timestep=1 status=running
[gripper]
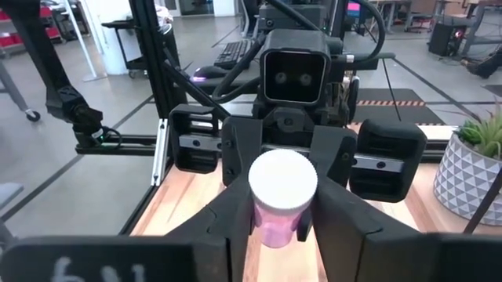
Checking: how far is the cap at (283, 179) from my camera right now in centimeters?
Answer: The cap at (283, 179) is at a depth of 9.4 cm.
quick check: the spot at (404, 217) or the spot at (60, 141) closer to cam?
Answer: Comparing how far the spot at (404, 217) and the spot at (60, 141) are from the camera, the nearer is the spot at (404, 217).
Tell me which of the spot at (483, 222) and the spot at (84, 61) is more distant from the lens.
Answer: Of the spot at (483, 222) and the spot at (84, 61), the one farther from the camera is the spot at (84, 61).
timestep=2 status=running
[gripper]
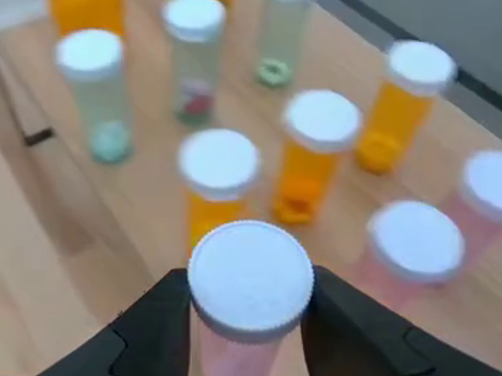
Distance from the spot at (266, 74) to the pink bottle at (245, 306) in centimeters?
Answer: The distance of the pink bottle at (245, 306) from the spot at (266, 74) is about 20.4 cm.
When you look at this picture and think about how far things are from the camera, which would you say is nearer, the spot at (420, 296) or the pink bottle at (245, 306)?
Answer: Looking at the spot at (420, 296) and the pink bottle at (245, 306), the camera sits closer to the pink bottle at (245, 306).
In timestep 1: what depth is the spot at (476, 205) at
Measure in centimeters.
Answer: Looking through the camera, the spot at (476, 205) is about 41.5 cm away.
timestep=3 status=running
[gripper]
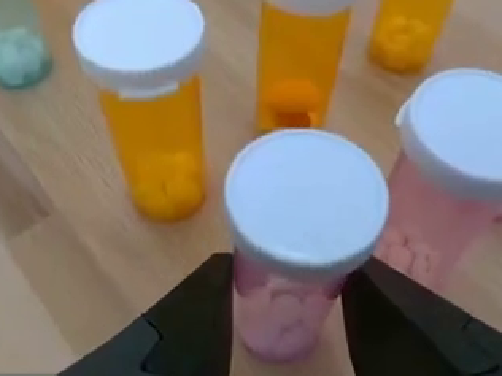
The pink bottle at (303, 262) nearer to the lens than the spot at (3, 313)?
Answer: Yep
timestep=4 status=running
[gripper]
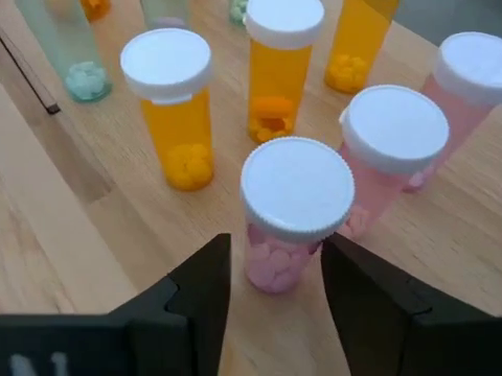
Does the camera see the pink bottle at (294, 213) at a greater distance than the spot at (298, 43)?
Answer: Nope
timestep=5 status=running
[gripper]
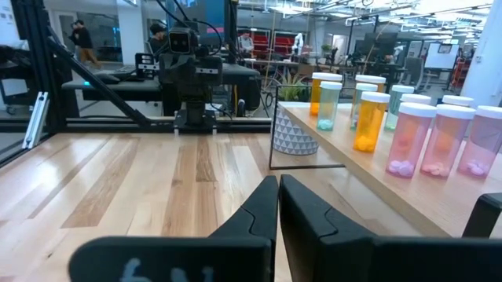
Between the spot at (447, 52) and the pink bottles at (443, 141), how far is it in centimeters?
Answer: The direct distance between the pink bottles at (443, 141) and the spot at (447, 52) works out to 550.9 cm.
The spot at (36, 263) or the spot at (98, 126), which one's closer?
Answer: The spot at (98, 126) and the spot at (36, 263) differ in depth, and the closer of them is the spot at (36, 263).
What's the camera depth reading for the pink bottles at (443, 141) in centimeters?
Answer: The depth at the pink bottles at (443, 141) is 21.2 cm.
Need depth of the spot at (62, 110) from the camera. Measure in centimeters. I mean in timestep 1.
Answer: The depth of the spot at (62, 110) is 60.9 cm.
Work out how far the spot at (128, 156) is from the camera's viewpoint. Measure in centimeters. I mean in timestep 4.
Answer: In camera coordinates, the spot at (128, 156) has a depth of 15.5 cm.
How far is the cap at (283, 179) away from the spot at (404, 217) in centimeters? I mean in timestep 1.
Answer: distance from the cap at (283, 179) to the spot at (404, 217) is roughly 45.2 cm
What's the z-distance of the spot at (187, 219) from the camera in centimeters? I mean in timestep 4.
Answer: In camera coordinates, the spot at (187, 219) has a depth of 14.0 cm.
